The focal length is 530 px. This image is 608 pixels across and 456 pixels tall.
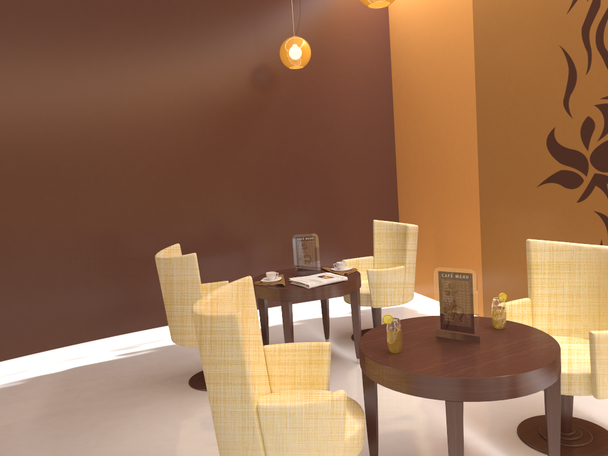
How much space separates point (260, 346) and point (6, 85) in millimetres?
3418

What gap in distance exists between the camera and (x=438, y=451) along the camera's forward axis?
2.75 metres

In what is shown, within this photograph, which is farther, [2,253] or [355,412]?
[2,253]

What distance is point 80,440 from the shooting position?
3134 mm

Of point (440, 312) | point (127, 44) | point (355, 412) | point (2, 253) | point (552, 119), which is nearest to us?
point (355, 412)

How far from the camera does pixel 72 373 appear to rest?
4.32 metres

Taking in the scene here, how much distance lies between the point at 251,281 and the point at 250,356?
1.14 feet

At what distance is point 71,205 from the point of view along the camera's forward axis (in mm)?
4696

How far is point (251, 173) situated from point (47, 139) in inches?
75.5

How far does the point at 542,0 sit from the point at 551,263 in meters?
1.94

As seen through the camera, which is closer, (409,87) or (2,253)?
(2,253)

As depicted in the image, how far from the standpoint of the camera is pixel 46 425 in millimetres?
3374

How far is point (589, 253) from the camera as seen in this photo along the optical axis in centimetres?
293

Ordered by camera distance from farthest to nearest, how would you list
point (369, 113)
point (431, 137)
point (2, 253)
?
point (369, 113)
point (431, 137)
point (2, 253)

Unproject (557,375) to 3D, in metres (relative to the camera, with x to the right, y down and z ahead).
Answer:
(1.02, 0.60, 2.13)

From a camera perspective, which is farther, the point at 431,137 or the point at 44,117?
the point at 431,137

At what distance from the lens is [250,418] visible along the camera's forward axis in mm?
1897

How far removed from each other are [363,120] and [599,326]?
3565mm

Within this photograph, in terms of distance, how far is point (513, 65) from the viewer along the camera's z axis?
4045 millimetres

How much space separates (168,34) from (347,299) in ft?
9.92

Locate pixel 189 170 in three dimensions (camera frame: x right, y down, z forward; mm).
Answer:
(-1135, -566, 5203)

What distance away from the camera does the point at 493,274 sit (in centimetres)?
453

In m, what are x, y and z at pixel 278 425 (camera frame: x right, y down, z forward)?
(-0.09, 0.70, 1.88)
